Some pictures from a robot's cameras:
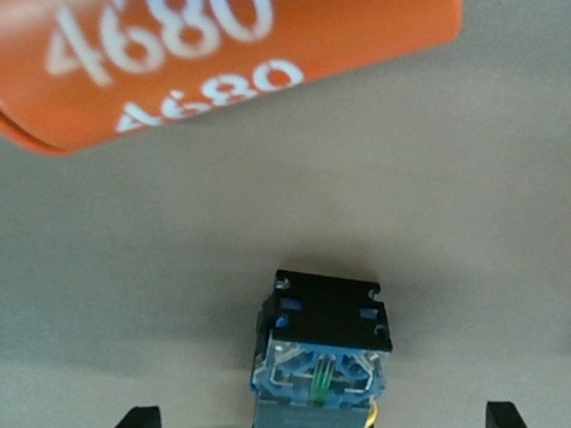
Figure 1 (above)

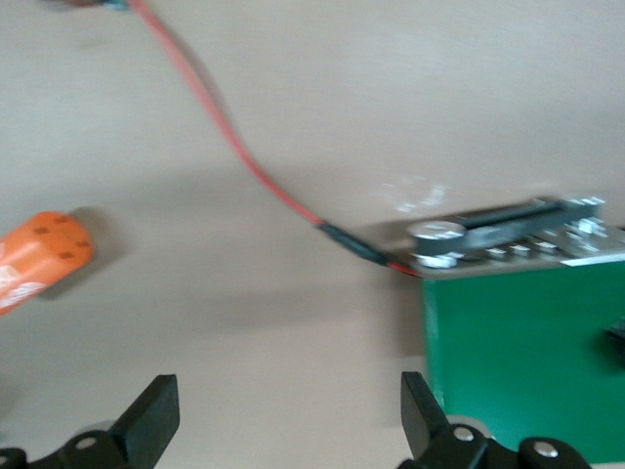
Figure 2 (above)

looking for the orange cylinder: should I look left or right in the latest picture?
Left
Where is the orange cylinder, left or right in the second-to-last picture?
Left
